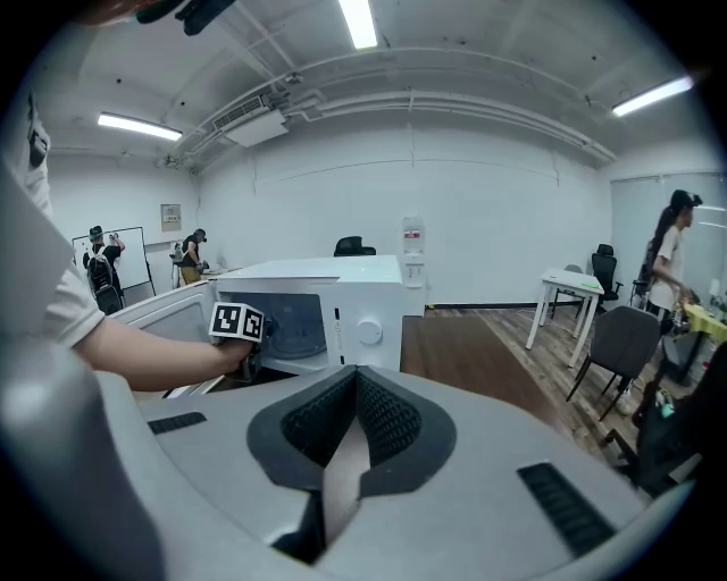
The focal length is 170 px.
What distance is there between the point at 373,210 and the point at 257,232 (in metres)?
2.050

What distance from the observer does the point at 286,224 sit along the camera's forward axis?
256.8 cm

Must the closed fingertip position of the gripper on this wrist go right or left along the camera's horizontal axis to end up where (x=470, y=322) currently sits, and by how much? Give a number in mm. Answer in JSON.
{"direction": "right", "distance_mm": 420}

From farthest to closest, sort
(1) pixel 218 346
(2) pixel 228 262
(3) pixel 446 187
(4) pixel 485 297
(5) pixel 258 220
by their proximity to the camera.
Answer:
(2) pixel 228 262 > (5) pixel 258 220 > (4) pixel 485 297 > (3) pixel 446 187 > (1) pixel 218 346

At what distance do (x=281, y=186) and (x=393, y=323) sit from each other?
3049mm

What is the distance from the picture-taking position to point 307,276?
0.292 metres

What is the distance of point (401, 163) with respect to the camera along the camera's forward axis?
204.1 cm

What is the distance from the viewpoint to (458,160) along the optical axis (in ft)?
6.160

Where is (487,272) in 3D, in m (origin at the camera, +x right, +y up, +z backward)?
(1.855, 0.178, -2.189)

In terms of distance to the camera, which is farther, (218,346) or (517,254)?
(517,254)

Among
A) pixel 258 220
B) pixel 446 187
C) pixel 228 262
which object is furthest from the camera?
pixel 228 262

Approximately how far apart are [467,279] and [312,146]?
3069mm

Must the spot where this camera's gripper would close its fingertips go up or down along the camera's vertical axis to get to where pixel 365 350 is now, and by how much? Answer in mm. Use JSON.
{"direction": "down", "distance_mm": 52}

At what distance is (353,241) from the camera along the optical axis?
5.475 feet

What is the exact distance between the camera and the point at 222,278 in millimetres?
337

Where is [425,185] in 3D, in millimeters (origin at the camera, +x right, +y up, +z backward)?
(868, 1350, -2063)

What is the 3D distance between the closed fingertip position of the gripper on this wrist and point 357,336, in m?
0.142

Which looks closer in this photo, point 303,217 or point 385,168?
point 385,168

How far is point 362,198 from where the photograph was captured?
2.262m

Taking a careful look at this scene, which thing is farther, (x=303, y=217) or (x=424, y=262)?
(x=303, y=217)

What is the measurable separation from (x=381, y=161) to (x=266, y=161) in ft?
6.407

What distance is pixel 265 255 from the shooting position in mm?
2799

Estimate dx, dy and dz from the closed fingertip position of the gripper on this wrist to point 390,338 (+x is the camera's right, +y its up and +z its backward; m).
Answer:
(0.051, -0.029, -0.146)

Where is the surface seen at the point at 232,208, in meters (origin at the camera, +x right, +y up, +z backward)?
(-2.468, 1.475, -2.684)

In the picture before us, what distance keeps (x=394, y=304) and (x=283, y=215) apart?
9.485 feet

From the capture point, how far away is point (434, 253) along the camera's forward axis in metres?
2.275

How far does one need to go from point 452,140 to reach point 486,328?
8.727ft
